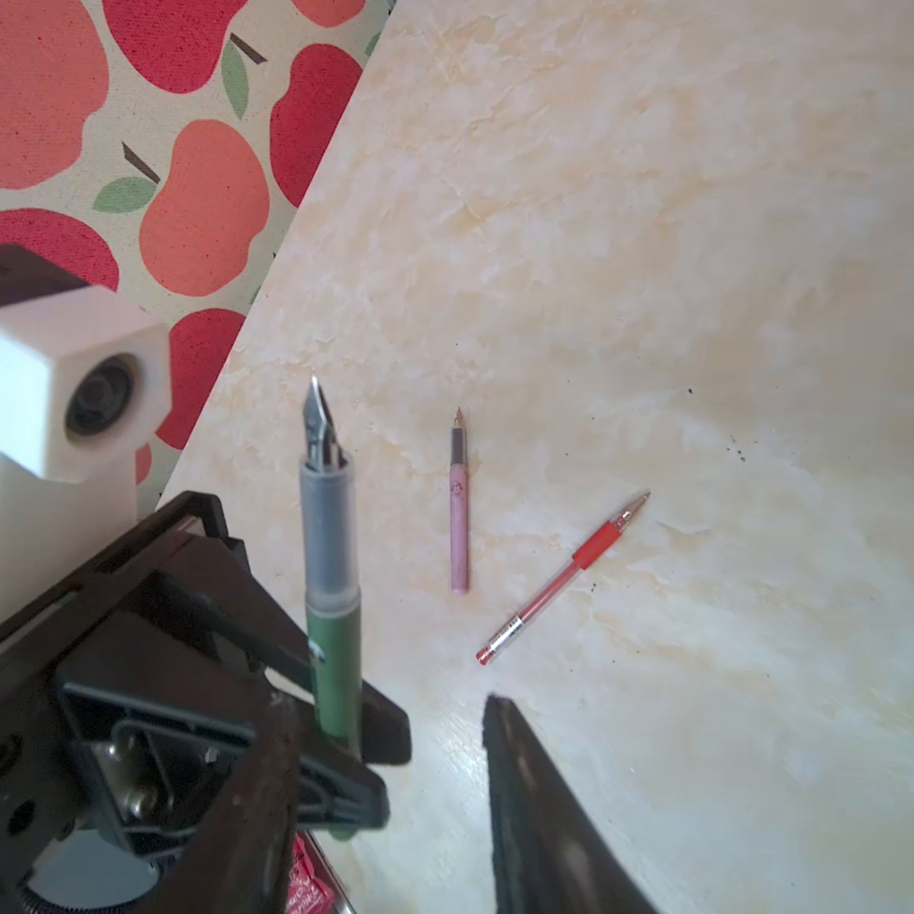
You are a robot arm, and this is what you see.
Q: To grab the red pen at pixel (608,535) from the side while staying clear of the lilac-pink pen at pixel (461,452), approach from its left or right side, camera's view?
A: Right.
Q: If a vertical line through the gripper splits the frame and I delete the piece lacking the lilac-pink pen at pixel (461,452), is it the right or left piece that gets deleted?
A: Left.
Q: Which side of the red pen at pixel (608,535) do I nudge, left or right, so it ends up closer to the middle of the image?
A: Right.
